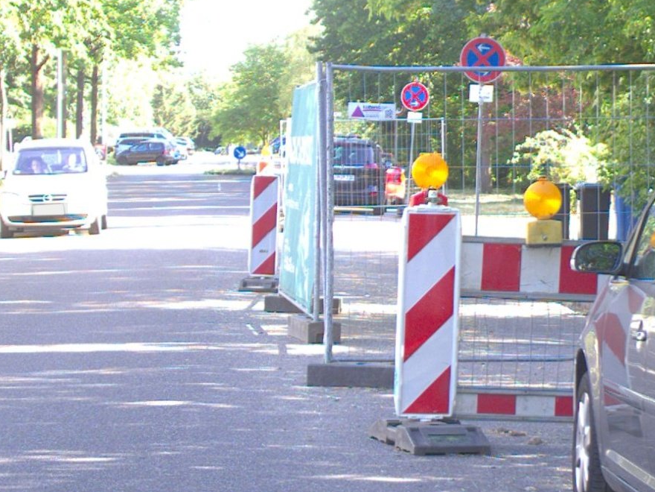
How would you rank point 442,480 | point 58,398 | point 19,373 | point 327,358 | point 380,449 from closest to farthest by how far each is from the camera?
point 442,480, point 380,449, point 58,398, point 19,373, point 327,358

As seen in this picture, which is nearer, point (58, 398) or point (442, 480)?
point (442, 480)

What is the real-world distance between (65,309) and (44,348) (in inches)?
179

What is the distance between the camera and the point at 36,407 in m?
14.8

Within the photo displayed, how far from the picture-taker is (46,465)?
12.2m

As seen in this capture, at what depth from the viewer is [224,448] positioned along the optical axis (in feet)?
42.0

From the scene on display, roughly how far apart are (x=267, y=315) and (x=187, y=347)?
11.5 ft

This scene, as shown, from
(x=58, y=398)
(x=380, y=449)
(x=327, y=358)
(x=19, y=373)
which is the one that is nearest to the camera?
(x=380, y=449)

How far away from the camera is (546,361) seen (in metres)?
18.4

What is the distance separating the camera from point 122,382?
641 inches

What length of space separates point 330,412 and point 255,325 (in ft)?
21.9

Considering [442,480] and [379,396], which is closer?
[442,480]

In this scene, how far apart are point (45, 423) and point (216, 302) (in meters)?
10.2

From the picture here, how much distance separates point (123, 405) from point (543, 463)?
3.28 metres

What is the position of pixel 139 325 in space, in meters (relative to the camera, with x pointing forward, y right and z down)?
(21.25, -1.56, 0.65)

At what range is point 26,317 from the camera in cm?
2263

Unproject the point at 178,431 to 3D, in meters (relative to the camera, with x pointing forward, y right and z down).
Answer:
(13.49, -0.78, 0.97)

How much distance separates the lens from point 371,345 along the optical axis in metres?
19.2

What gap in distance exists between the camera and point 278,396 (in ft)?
50.4

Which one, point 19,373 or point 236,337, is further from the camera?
point 236,337

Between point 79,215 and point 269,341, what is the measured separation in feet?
77.3

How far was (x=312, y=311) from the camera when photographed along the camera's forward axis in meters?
22.7

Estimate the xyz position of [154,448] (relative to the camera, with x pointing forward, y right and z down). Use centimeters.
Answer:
(1270, -86, 99)
